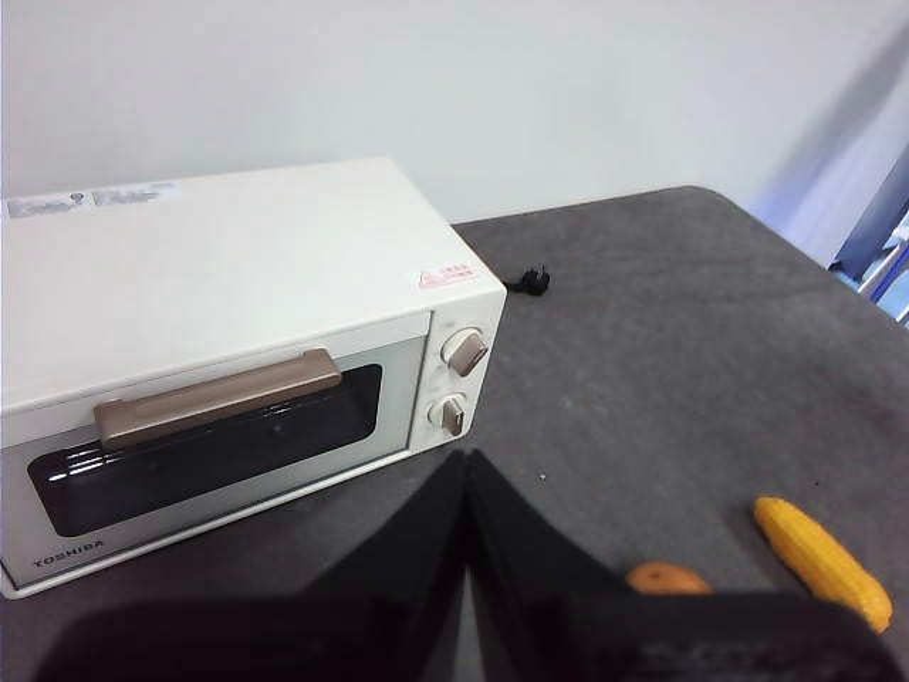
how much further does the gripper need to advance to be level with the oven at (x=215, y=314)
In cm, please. About 28.1 centimeters
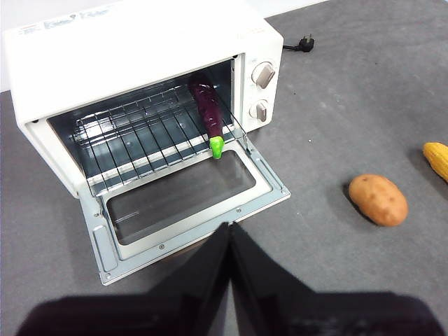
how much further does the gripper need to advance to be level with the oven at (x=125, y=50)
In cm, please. About 36.1 centimeters
